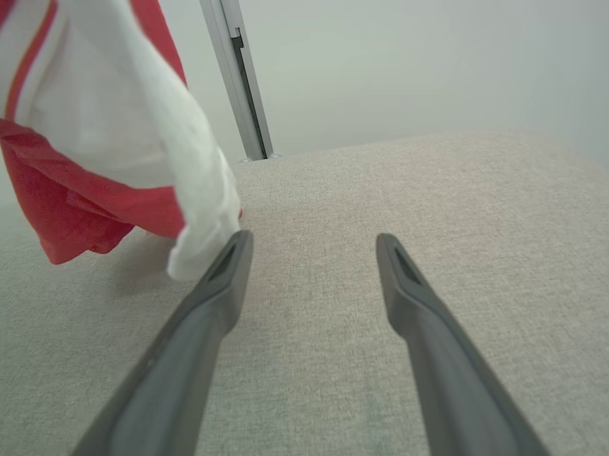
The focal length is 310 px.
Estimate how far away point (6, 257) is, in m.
0.308
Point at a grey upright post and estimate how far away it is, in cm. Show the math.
Location: (237, 82)
Edge pixels: (224, 81), (255, 73)
Apparent size = √((255 - 224)² + (81 - 73)²) = 32 px
Physical size ≈ 6.8 cm
Depth = focal length × physical size / apparent size = 310 × 6.8 / 32 = 65.9 cm
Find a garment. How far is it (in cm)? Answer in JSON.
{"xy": [85, 126], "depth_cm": 11.1}
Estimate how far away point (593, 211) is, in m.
0.255
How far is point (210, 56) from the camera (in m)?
0.609
